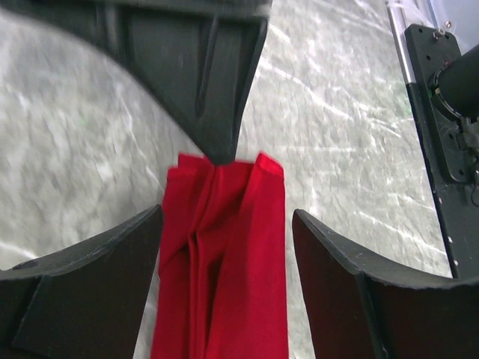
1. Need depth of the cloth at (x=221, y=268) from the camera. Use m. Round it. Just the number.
0.19
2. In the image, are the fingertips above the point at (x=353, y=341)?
yes
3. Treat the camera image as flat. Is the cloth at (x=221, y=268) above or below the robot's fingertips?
below
